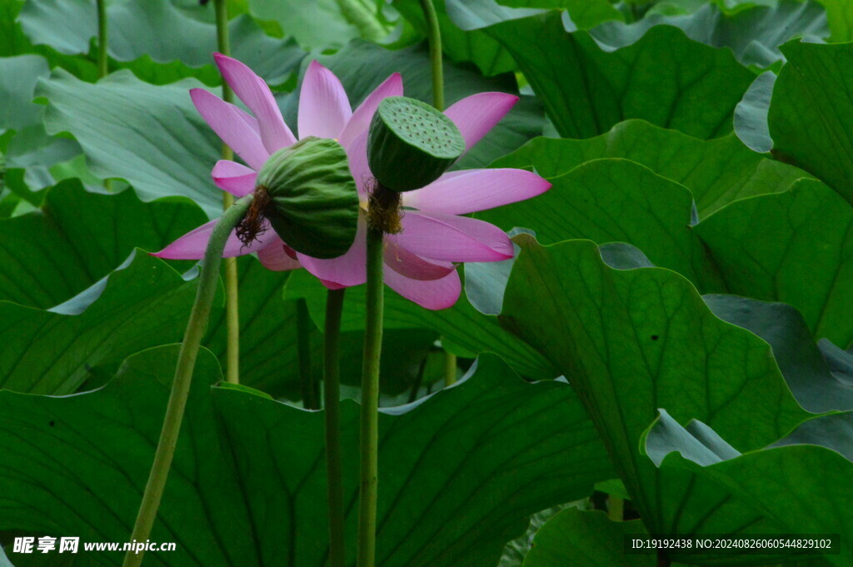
Depth reading at the pink lotus flower at (423, 207)?
Options: 614 mm | 975 mm
-> 975 mm
Estimate how far from the lens the spot at pixel (13, 342) is.
Options: 1355 mm | 901 mm | 599 mm
-> 1355 mm
Is it the spot at pixel (605, 316) or the lotus seed pod with holes at (311, 197) that's closer to the camera?
Options: the spot at pixel (605, 316) | the lotus seed pod with holes at (311, 197)
-> the lotus seed pod with holes at (311, 197)
What's the distance from my viewpoint to the pink petal at (476, 191)?
Options: 460 mm | 4226 mm | 964 mm | 2018 mm
-> 964 mm
Report the point-to-point distance between the pink lotus flower at (423, 207) and the pink petal at (476, 191).
Options: 67 mm | 41 mm
-> 41 mm
Is the spot at pixel (113, 340) at a shallower depth than the brown withered stamen at (253, 217)?
Options: Yes | No
-> No
Distance from camera to the spot at pixel (125, 285): does it exceed 2500 mm?
Options: No | Yes
-> No
